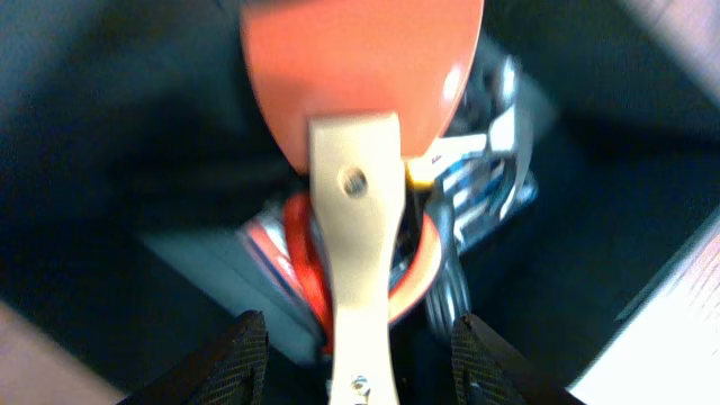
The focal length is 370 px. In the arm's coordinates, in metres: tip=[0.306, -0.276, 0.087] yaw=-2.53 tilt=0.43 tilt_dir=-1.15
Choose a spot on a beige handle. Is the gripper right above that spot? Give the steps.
Beige handle: at (356, 162)
Going straight down, the gripper lands at: (351, 292)
Error right in the picture ≈ 0.002 m
Error up in the picture ≈ 0.048 m
Picture right, in the arm's axes = (cos(yaw), sin(yaw)) = (cos(-2.53), sin(-2.53)) = (-0.819, -0.574)
Picture up, in the arm's axes = (-sin(yaw), cos(yaw)) = (0.574, -0.819)
Move = error right × picture right + error up × picture up = 0.002 × (-0.819, -0.574) + 0.048 × (0.574, -0.819) = (0.026, -0.040) m
Goal = tip + move = (0.306, -0.276) + (0.026, -0.040) = (0.332, -0.316) m
Length of the move = √(0.026² + (-0.040)²) = 0.048 m
Lined up (within 0.02 m)? 0.048 ≥ 0.02, so no
